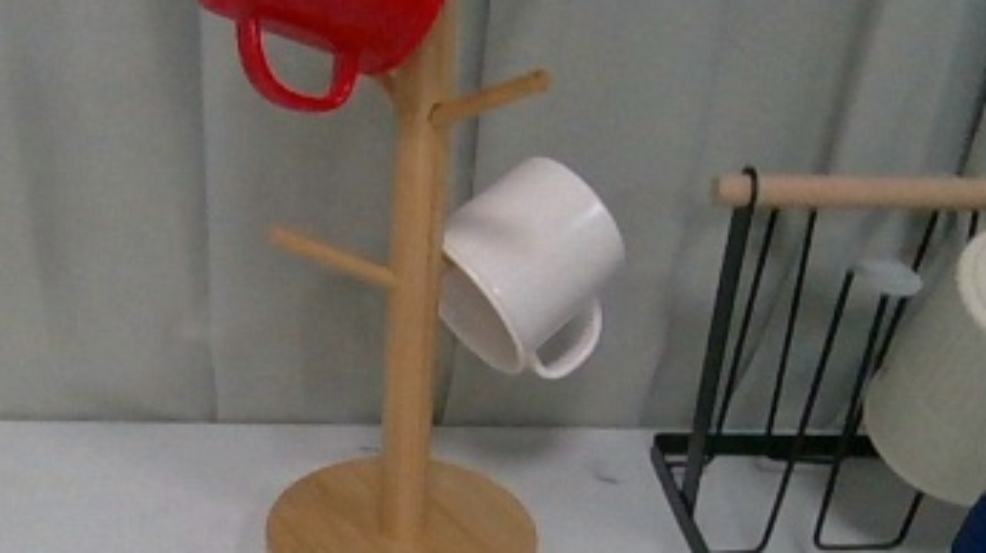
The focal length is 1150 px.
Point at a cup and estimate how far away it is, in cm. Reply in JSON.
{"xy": [534, 244], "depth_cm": 46.6}
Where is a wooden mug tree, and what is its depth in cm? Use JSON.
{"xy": [394, 542], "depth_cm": 52.6}
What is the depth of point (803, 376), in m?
0.593
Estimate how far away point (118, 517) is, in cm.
56.4
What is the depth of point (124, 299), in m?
0.578
